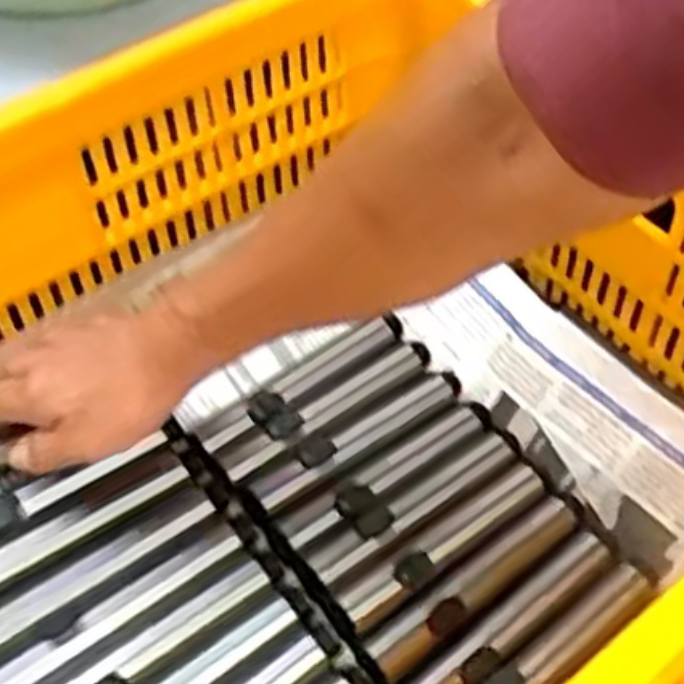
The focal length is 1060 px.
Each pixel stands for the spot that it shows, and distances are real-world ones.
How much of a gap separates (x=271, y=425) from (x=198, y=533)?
71 millimetres

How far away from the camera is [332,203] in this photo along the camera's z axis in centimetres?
39.6

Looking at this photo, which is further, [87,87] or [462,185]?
[87,87]

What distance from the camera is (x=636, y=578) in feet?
1.819

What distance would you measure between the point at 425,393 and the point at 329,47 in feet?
0.753

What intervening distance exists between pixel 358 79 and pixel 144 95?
16.3 cm

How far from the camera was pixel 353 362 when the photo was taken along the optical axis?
0.645m

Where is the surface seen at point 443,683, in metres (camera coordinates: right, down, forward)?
(0.050, 0.166, 0.530)

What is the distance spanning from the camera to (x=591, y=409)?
0.604m

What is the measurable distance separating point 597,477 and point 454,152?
0.297 meters

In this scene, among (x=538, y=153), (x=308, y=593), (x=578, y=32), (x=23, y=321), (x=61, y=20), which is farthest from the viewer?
(x=61, y=20)

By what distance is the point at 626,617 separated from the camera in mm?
545

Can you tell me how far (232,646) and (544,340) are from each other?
24.6cm

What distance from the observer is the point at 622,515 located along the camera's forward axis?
1.929 ft

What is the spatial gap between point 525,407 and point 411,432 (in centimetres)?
7.1

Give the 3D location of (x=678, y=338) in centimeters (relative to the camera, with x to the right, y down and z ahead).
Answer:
(20.1, -0.2, 62.6)

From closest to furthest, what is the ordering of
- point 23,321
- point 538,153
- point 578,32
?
point 578,32
point 538,153
point 23,321

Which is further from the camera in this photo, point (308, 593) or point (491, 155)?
point (308, 593)

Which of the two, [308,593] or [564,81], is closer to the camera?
[564,81]

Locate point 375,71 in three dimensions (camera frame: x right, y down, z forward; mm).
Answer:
(23, -184, 710)

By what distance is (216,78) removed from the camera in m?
0.633

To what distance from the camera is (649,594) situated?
0.553 metres

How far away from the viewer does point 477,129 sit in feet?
1.151
